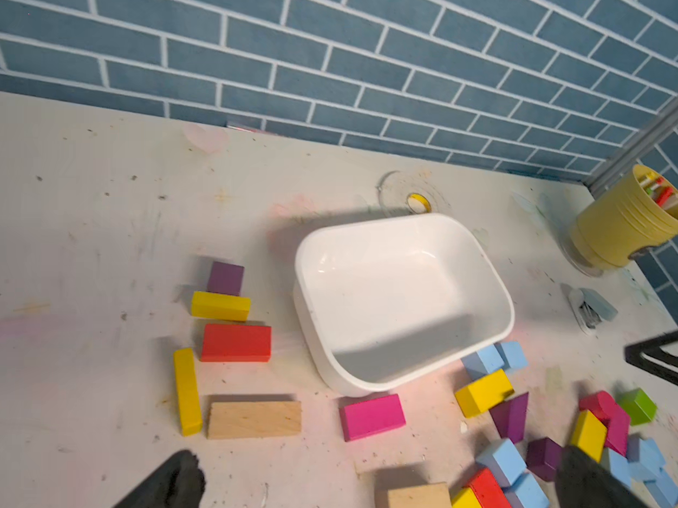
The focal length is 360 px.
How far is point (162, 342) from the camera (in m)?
0.321
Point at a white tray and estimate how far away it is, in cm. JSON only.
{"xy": [404, 302], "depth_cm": 44.3}
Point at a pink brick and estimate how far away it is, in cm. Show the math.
Pixel: (371, 417)
Opposite edges: (342, 424), (402, 409)
Size in the image = √((402 - 342)² + (424 - 409)²) = 62 px
Real size ≈ 6.1 cm
Depth = focal length · real size / size in the image = 360 · 6.1 / 62 = 35.4 cm
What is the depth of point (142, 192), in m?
0.389
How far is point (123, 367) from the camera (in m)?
0.300
